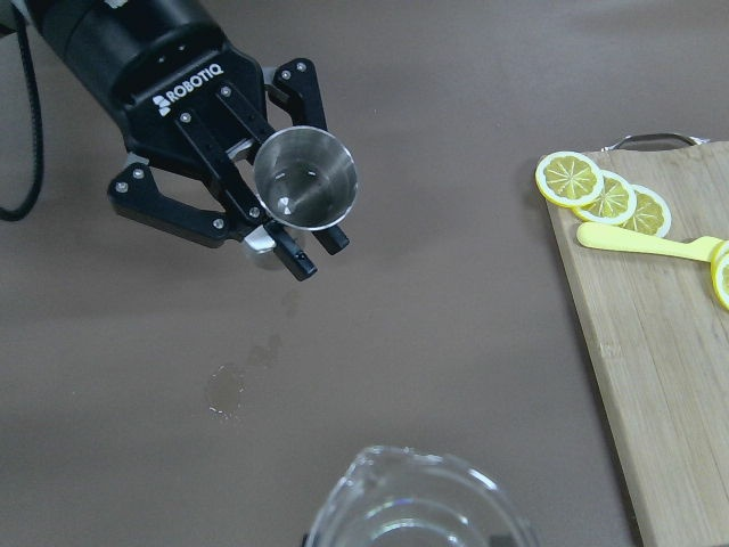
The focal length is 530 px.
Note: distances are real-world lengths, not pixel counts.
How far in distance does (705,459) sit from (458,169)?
30.5cm

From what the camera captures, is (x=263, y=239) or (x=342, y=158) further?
(x=263, y=239)

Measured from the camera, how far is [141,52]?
25.1 cm

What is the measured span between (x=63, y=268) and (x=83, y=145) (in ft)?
0.406

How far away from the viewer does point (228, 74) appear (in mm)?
280

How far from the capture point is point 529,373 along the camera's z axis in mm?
421

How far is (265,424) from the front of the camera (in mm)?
397

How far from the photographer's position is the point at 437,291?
0.445 metres

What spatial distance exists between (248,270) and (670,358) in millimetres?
346

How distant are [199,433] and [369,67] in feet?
1.250

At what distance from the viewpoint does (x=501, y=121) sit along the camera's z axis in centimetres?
51.8

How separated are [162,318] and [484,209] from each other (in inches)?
11.53

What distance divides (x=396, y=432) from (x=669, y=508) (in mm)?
198

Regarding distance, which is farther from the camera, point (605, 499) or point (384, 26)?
point (384, 26)

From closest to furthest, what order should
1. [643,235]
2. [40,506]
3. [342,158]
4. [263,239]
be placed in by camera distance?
[342,158]
[263,239]
[40,506]
[643,235]

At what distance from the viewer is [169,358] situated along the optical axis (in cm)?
41.2

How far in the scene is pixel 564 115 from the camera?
1.720 ft

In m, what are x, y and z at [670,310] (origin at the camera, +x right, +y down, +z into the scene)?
(0.248, 0.032, 0.429)

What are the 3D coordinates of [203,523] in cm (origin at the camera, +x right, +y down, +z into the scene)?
(-11.4, 17.6, 36.8)

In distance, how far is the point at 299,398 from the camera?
40.5 centimetres

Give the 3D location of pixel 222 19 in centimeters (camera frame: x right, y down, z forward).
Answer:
(-15.1, -26.6, 55.5)

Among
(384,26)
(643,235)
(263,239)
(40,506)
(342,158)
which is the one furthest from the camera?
(384,26)

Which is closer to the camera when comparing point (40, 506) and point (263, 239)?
point (263, 239)
